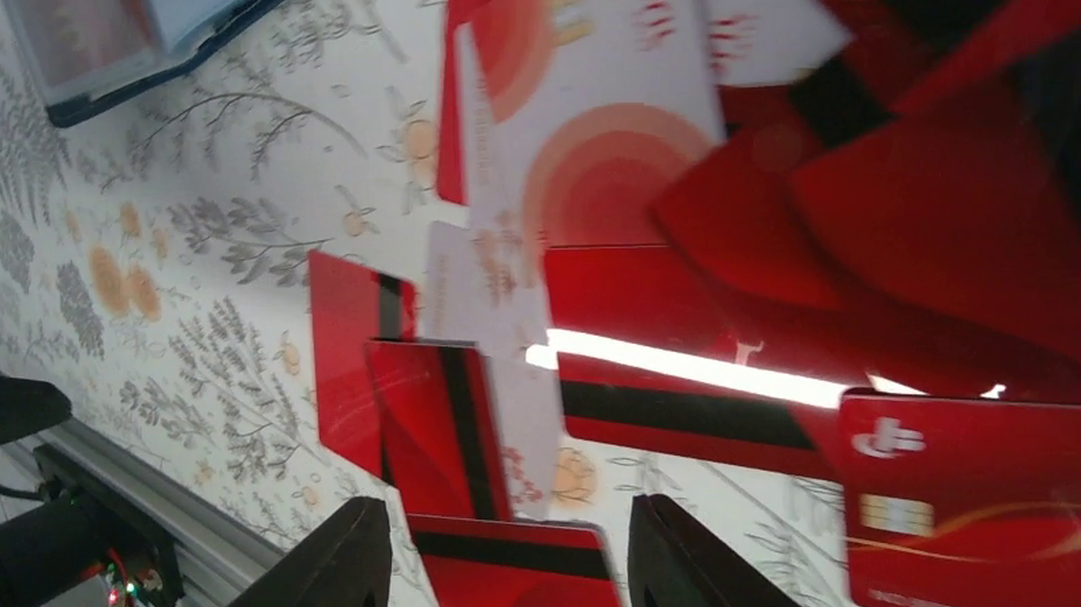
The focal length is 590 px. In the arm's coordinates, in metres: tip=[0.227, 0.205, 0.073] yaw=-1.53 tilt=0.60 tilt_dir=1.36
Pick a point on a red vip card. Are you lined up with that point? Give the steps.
Red vip card: pixel (520, 573)
Spot straight below the gripper: (663, 389)
Gap right in the image ≈ -0.046 m
Gap up in the image ≈ -0.079 m
Image right, in the arm's axes = (cos(yaw), sin(yaw)) = (cos(-1.53), sin(-1.53)) = (0.041, -0.999)
Image up, in the arm's axes = (-sin(yaw), cos(yaw)) = (0.999, 0.041)
Move = gap right · image right + gap up · image up = -0.046 · (0.041, -0.999) + (-0.079) · (0.999, 0.041) = (-0.081, 0.043) m
New position = tip + move = (0.227, 0.205) + (-0.081, 0.043) = (0.146, 0.248) m
Distance to move = √((-0.081)² + 0.043²) = 0.092 m
Lined up (within 0.02 m)? 0.092 ≥ 0.02, so no
